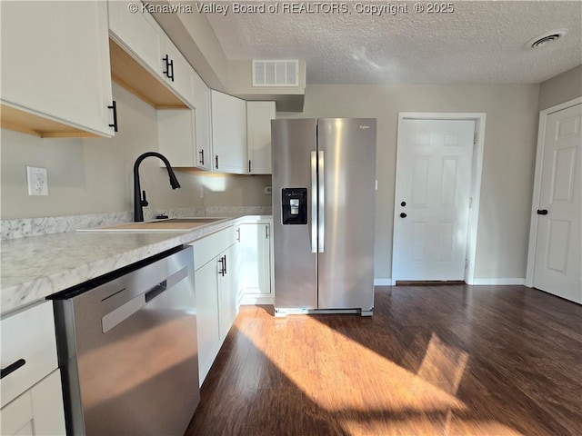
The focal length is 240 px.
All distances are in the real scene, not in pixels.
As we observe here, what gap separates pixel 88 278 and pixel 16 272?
12 centimetres

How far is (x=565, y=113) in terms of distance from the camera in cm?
257

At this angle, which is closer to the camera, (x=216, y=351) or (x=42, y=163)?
(x=42, y=163)

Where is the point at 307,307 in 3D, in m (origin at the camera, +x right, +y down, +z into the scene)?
(0.16, 0.84, 2.22)

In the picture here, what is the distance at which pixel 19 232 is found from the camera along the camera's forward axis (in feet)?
3.10

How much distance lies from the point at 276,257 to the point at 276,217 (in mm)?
372

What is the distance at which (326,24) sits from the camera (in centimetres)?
184

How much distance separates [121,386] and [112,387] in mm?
41

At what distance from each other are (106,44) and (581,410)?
289cm

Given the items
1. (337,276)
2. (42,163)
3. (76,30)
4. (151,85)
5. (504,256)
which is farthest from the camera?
(504,256)

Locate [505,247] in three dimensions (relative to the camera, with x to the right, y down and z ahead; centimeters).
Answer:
(272, 38, 302)

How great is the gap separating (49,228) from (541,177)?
14.6 ft

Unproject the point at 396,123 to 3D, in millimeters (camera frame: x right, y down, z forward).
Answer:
(1273, -1141, 2881)

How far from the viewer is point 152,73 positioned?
53.8 inches

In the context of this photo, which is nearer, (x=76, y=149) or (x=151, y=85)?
(x=76, y=149)

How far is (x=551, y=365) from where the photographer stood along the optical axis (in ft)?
5.08

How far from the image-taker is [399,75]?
2652 millimetres

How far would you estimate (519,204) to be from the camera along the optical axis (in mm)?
2969

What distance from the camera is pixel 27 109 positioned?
750 millimetres

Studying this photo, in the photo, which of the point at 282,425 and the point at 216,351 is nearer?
the point at 282,425

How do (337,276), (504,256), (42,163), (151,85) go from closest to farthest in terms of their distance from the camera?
(42,163), (151,85), (337,276), (504,256)

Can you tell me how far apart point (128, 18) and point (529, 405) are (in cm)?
283

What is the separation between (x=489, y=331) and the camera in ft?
6.43
